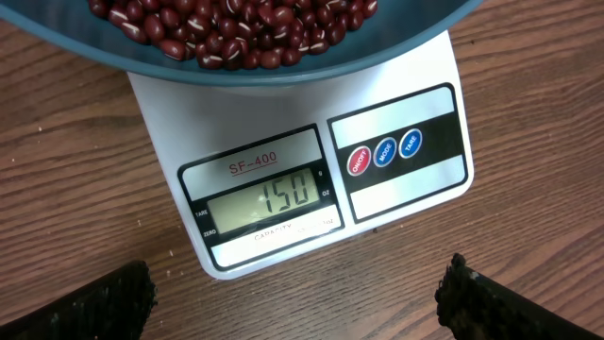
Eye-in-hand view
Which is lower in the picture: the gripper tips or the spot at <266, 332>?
The spot at <266, 332> is lower in the picture.
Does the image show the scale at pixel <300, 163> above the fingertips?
Yes.
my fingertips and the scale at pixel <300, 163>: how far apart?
0.064 m from the fingertips.
